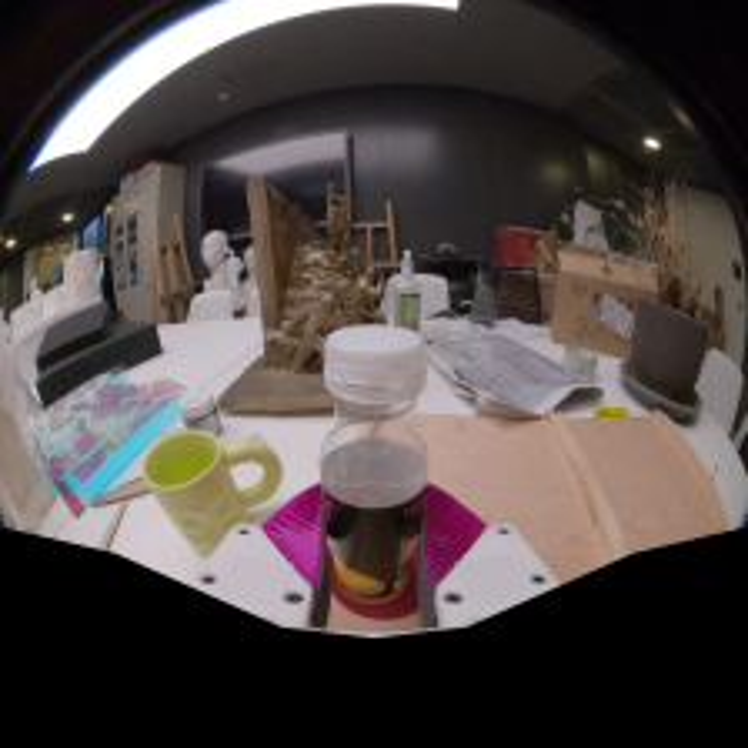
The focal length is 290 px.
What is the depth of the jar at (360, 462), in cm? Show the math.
True span ≈ 3.8 cm
Endpoints: (322, 462), (425, 462)
Span in the image = 425 - 322 = 103 px
Depth = focal length × true span / span in the image = 290 × 3.8 / 103 = 10.7 cm
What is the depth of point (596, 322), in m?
0.641
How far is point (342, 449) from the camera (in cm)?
10.0
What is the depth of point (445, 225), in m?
2.107
